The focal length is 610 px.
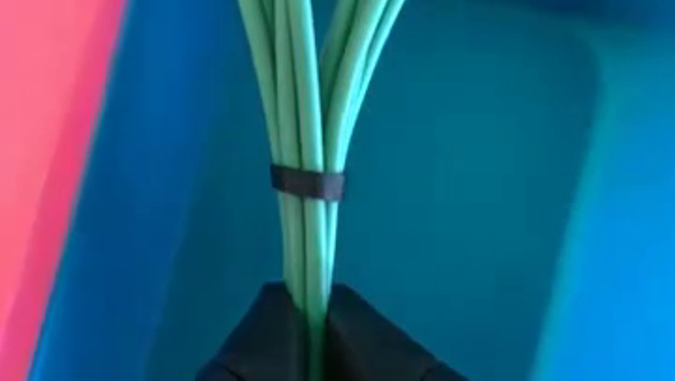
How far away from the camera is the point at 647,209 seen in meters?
0.174

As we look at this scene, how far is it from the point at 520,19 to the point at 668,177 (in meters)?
0.057

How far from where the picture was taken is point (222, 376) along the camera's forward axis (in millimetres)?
69

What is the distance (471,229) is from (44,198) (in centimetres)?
12.3

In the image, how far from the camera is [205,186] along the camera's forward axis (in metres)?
0.168

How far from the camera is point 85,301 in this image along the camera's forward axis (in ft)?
0.420

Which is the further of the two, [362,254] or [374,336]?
[362,254]

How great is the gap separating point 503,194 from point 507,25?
47mm

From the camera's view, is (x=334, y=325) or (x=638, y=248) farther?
(x=638, y=248)

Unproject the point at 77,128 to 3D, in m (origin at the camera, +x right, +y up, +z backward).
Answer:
(-0.076, 0.018, -0.169)

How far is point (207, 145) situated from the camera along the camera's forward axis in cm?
16.8

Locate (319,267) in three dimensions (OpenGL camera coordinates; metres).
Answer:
(-0.003, -0.012, -0.092)

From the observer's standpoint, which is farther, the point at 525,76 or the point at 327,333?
the point at 525,76

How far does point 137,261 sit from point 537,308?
0.110 meters

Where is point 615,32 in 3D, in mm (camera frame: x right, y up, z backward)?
(74, 42, -177)

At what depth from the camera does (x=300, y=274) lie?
0.092m

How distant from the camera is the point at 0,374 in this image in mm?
165

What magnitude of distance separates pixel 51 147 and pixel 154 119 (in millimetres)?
51

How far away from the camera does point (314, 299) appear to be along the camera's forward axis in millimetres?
92

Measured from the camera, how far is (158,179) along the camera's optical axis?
151mm

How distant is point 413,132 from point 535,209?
40mm
